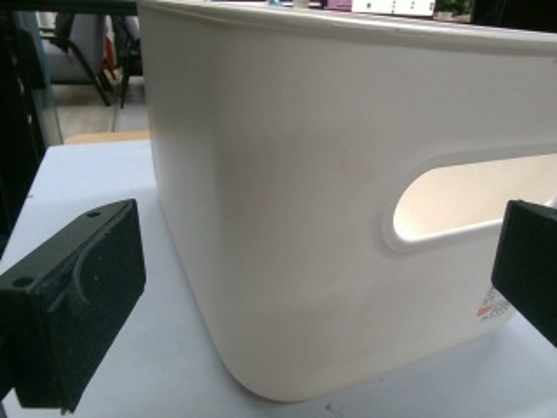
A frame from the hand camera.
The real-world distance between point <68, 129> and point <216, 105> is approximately two thousand five hundred eighty-six millimetres.
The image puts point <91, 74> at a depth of two thousand four hundred sixty millimetres.
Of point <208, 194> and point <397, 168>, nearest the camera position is point <397, 168>.
